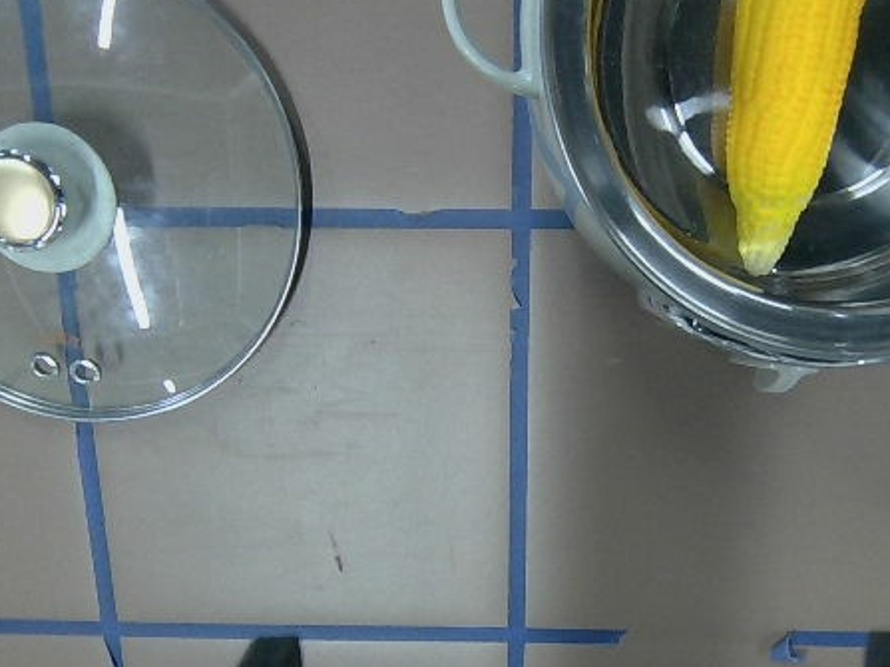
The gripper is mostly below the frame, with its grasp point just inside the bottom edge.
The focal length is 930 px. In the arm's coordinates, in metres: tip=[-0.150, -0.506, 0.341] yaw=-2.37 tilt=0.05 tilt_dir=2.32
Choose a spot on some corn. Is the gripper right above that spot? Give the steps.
Corn: at (787, 76)
Where the gripper would land: (551, 340)
Offset right in the image ≈ 0.087 m
Offset up in the image ≈ 0.116 m
Image right, in the arm's axes = (cos(yaw), sin(yaw)) = (cos(-2.37), sin(-2.37)) = (-0.717, -0.697)
Image up, in the arm's axes = (-sin(yaw), cos(yaw)) = (0.697, -0.717)
Move = offset right · image right + offset up · image up = 0.087 · (-0.717, -0.697) + 0.116 · (0.697, -0.717) = (0.018, -0.144) m
Goal = tip + move = (-0.150, -0.506) + (0.018, -0.144) = (-0.132, -0.650) m
Distance to move = √(0.018² + (-0.144)²) = 0.145 m
Lined up (within 0.02 m)? 0.145 ≥ 0.02, so no
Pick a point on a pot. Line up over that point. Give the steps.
Pot: at (817, 345)
Where the gripper would land: (551, 340)
Offset right in the image ≈ 0.099 m
Offset up in the image ≈ 0.018 m
Image right, in the arm's axes = (cos(yaw), sin(yaw)) = (cos(-2.37), sin(-2.37)) = (-0.717, -0.697)
Image up, in the arm's axes = (-sin(yaw), cos(yaw)) = (0.697, -0.717)
Move = offset right · image right + offset up · image up = 0.099 · (-0.717, -0.697) + 0.018 · (0.697, -0.717) = (-0.058, -0.082) m
Goal = tip + move = (-0.150, -0.506) + (-0.058, -0.082) = (-0.208, -0.588) m
Distance to move = √((-0.058)² + (-0.082)²) = 0.100 m
Already lined up (within 0.02 m)? 0.100 ≥ 0.02, so no
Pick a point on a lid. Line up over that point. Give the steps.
Lid: at (162, 295)
Where the gripper would land: (551, 340)
Offset right in the image ≈ -0.204 m
Offset up in the image ≈ 0.025 m
Image right, in the arm's axes = (cos(yaw), sin(yaw)) = (cos(-2.37), sin(-2.37)) = (-0.717, -0.697)
Image up, in the arm's axes = (-sin(yaw), cos(yaw)) = (0.697, -0.717)
Move = offset right · image right + offset up · image up = -0.204 · (-0.717, -0.697) + 0.025 · (0.697, -0.717) = (0.164, 0.124) m
Goal = tip + move = (-0.150, -0.506) + (0.164, 0.124) = (0.014, -0.382) m
Distance to move = √(0.164² + 0.124²) = 0.206 m
Already lined up (within 0.02 m)? 0.206 ≥ 0.02, so no
